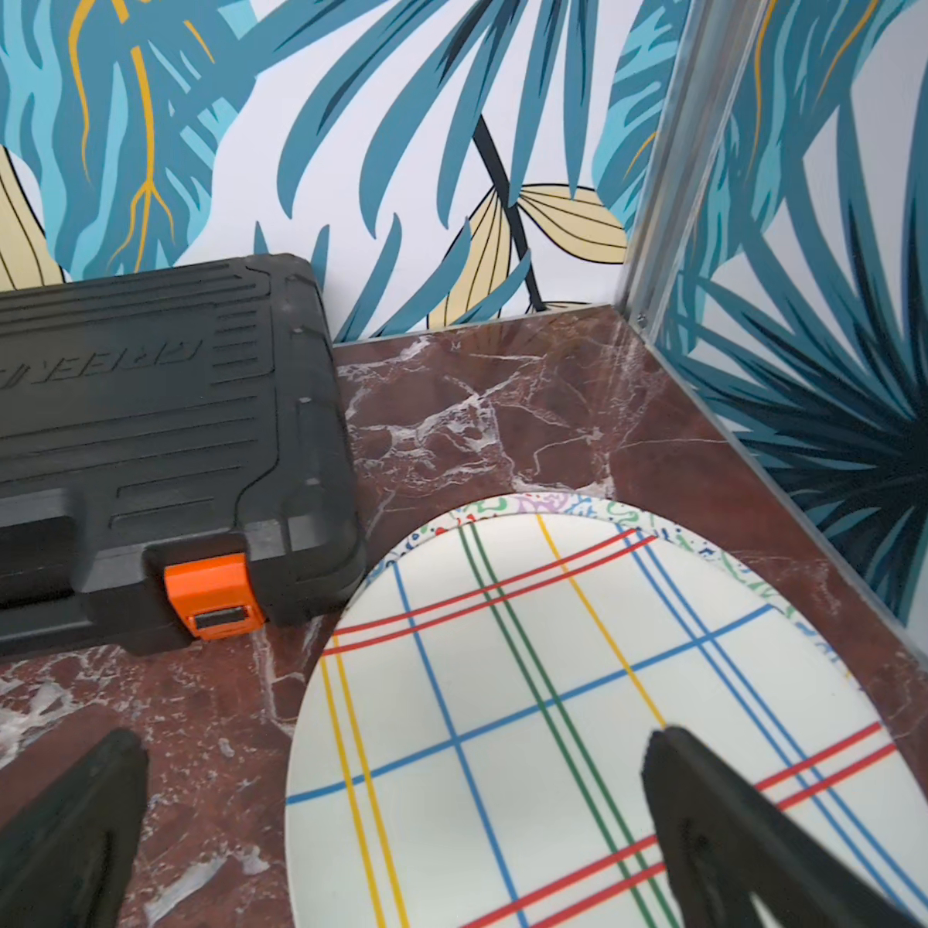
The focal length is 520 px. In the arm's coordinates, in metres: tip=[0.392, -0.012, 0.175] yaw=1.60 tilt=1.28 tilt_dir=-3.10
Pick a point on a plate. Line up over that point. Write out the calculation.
Plate: pixel (554, 626)
Spot straight below the gripper: (416, 912)
Error right in the image: about 0.075 m
Error up in the image: about 0.110 m
Image right, in the arm's axes = (cos(yaw), sin(yaw)) = (cos(1.60), sin(1.60)) = (-0.029, 1.000)
Image up, in the arm's axes = (-sin(yaw), cos(yaw)) = (-1.000, -0.029)
Move = error right * image right + error up * image up = 0.075 * (-0.029, 1.000) + 0.110 * (-1.000, -0.029) = (-0.112, 0.072) m
Goal = tip + move = (0.392, -0.012) + (-0.112, 0.072) = (0.280, 0.060) m
Length of the move = sqrt((-0.112)^2 + 0.072^2) = 0.133 m
Already lined up (within 0.02 m)? 0.133 >= 0.02, so no
